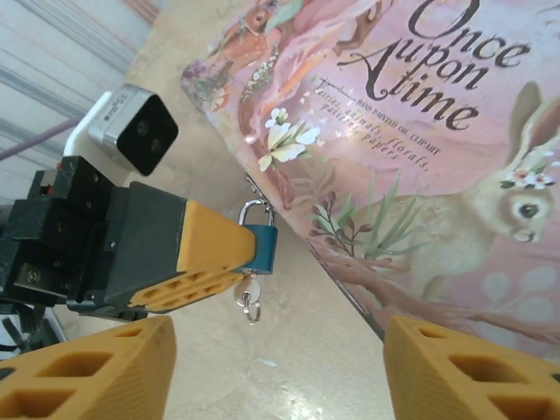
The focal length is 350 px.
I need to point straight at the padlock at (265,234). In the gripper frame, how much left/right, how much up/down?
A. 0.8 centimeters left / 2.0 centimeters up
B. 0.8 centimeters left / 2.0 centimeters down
B
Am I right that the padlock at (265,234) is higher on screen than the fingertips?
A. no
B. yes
B
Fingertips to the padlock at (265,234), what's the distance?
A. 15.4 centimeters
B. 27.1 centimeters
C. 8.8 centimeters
C
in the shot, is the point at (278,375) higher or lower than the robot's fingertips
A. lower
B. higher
A
